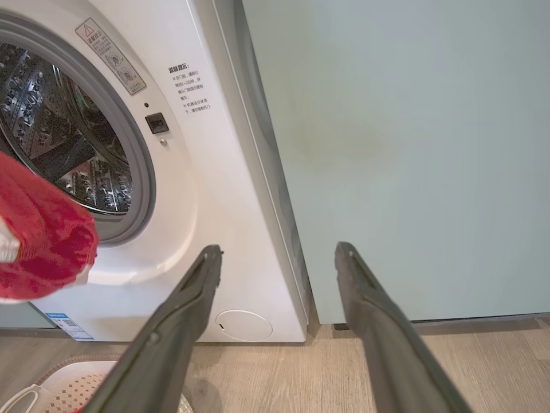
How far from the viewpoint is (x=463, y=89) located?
262 mm

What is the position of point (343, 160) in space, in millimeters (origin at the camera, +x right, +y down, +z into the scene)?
(77, -51, 317)

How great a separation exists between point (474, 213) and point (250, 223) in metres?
0.280

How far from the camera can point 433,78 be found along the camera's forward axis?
260 mm

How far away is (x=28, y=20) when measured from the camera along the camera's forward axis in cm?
27.8

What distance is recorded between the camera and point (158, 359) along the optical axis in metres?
0.062

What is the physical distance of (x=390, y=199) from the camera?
33.9 cm

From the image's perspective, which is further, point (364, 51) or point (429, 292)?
point (429, 292)

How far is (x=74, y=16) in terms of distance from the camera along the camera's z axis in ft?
0.890

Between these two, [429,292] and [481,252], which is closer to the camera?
[481,252]

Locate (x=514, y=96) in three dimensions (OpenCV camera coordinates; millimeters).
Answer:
(229, -106, 260)

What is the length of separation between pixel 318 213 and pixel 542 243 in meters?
0.295

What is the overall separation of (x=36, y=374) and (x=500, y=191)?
1.009 metres

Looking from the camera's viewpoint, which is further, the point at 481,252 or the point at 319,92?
the point at 481,252

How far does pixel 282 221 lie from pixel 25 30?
0.358m

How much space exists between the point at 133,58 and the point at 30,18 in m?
0.117

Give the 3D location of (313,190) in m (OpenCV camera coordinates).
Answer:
(0.047, -0.019, 0.344)

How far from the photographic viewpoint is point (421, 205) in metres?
0.340

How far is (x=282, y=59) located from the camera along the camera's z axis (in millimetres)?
265

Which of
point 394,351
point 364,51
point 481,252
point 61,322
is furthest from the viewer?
point 61,322

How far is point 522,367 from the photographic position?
1.449 ft

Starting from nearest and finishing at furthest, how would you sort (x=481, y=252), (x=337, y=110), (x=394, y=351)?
(x=394, y=351), (x=337, y=110), (x=481, y=252)

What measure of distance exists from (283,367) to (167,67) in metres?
0.532
